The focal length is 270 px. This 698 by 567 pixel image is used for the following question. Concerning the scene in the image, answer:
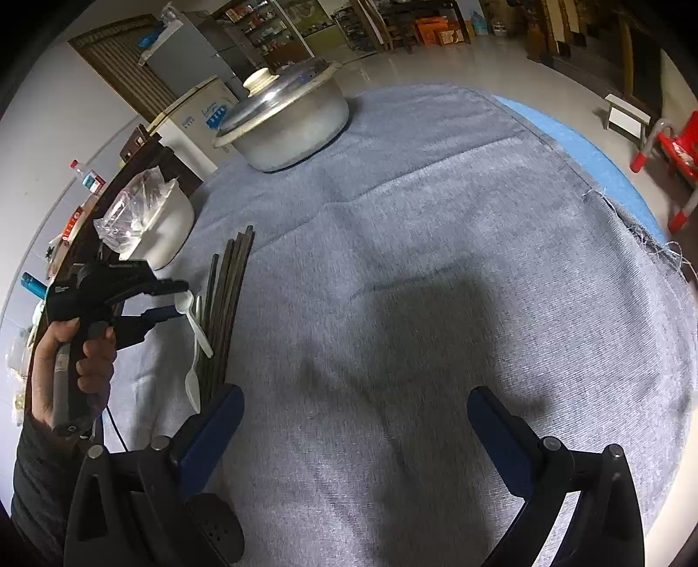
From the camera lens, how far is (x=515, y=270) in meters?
0.155

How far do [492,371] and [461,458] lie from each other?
53 mm

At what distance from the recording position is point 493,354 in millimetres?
142

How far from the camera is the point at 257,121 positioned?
24.4 centimetres

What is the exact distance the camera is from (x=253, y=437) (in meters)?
0.184

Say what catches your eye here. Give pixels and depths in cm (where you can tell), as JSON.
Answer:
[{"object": "red chair", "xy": [687, 148]}, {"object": "plastic bag", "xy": [131, 207]}, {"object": "chopsticks", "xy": [227, 305], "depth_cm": 25.6}, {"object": "lidded metal pot", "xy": [283, 126], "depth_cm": 26.7}, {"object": "grey cloth", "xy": [436, 261], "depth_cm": 18.2}]

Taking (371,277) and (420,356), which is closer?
(420,356)

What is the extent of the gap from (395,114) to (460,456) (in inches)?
15.46

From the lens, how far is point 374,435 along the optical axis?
151 mm

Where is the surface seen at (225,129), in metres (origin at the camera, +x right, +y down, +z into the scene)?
(-0.175, -0.244, 0.275)

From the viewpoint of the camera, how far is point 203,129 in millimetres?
1260

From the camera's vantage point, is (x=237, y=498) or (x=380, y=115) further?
(x=380, y=115)

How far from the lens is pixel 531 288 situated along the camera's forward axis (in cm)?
14.5

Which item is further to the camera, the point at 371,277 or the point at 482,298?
the point at 371,277

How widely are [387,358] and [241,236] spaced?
9.42 inches

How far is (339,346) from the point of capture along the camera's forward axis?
18.6 cm

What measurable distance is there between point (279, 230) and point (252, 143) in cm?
14.4

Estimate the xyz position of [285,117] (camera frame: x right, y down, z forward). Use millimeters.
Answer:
(-82, -230, 256)
